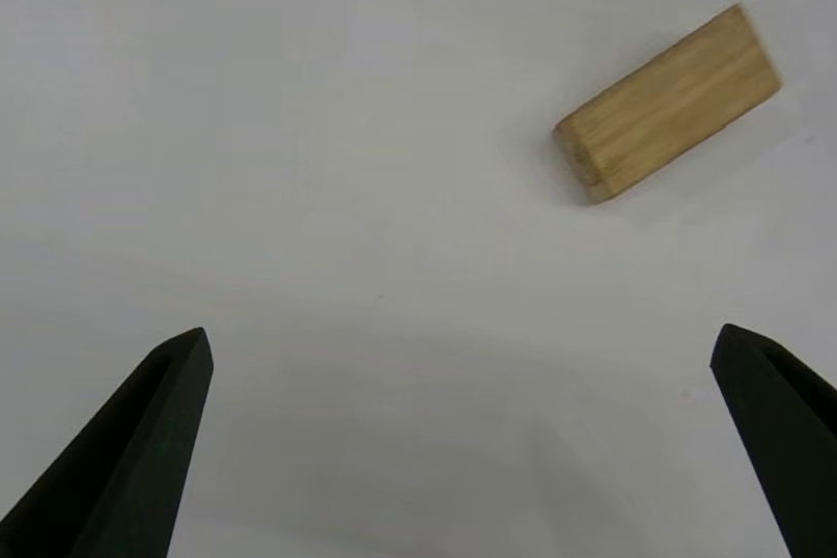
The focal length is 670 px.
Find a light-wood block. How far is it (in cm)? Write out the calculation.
Location: (696, 88)
Opposite edges: (642, 67), (694, 145)
Apparent size = √((694 - 642)² + (145 - 67)²) = 94 px
Physical size ≈ 2.8 cm
Distance = focal length × physical size / apparent size = 670 × 2.8 / 94 = 20.0 cm
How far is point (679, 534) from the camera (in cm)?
25.5
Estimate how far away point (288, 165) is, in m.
0.237
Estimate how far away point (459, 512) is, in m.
0.257
